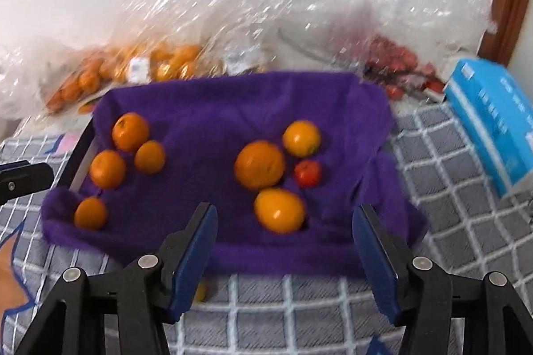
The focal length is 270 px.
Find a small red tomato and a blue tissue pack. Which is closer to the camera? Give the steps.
Small red tomato: at (307, 172), depth ≈ 23.1 cm
Blue tissue pack: at (518, 150), depth ≈ 18.4 cm
Compare the depths: 18.4 < 23.1
Closer: blue tissue pack
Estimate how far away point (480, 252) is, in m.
0.17
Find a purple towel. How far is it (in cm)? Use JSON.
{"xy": [204, 122], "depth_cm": 30.2}
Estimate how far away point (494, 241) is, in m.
0.18
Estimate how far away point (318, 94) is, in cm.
29.7
